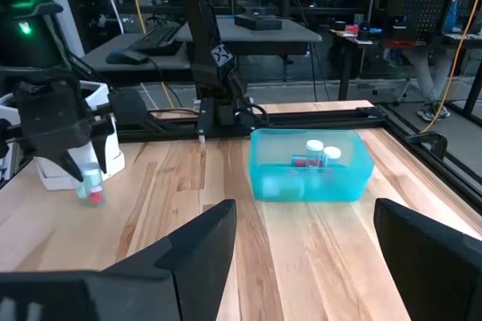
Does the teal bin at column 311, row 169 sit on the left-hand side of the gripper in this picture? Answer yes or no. no
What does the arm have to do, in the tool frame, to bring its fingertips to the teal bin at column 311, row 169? right 1.2 inches, down 3.9 inches, forward 10.9 inches
